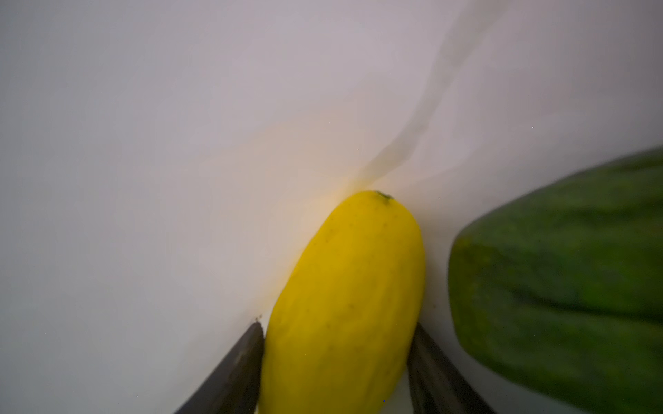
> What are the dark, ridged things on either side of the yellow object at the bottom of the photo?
They are the fingers of the gripper.
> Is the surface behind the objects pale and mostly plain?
Yes, the surface is pale and mostly plain.
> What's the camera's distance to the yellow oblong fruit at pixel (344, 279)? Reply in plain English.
Depth: 7.1 centimeters.
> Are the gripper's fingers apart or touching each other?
Apart
